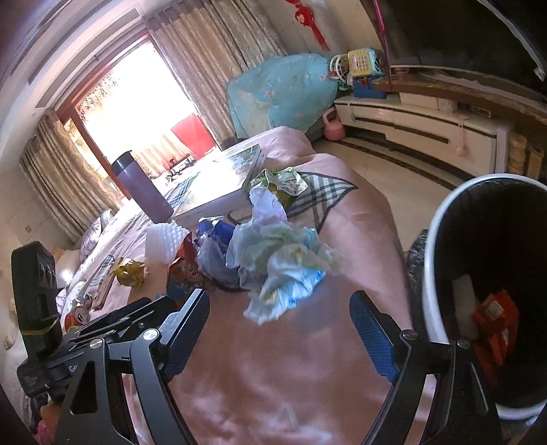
Give me the direct distance from the spot at <111, 264> to the white bin at pixel <428, 273>. In cm, please. Tell me briefly.
=> About 67.1 cm apart.
Guess how far the white bin at pixel <428, 273> is from the lens. In cm, please. Tell me briefly.
=> I'd say 10.3 cm.
Does the spot at <342, 277> sit beyond the 10 cm mark from the camera?
=> yep
In this picture, how far from the camera is the spot at <111, 264>? In cm, please. Tell me briefly.
=> Maybe 46.0 cm.
Can you tell how far the spot at <348, 383> is from the camera? In cm, please. Tell me briefly.
=> The depth is 9.7 cm.
